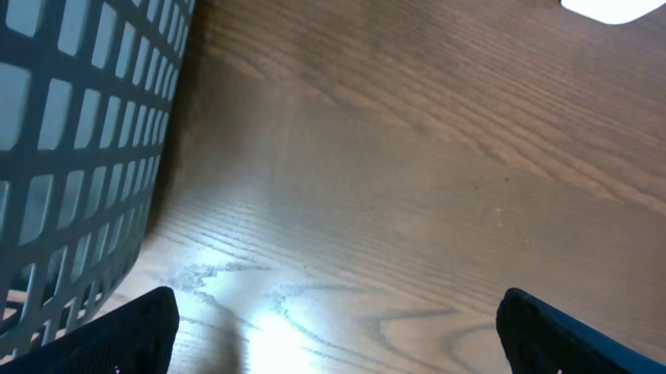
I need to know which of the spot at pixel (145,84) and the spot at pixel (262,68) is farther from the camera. the spot at pixel (262,68)
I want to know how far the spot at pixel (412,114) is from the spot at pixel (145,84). 25.3 cm
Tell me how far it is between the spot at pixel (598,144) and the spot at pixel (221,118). 44.1 cm
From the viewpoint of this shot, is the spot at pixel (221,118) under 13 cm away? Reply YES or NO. NO
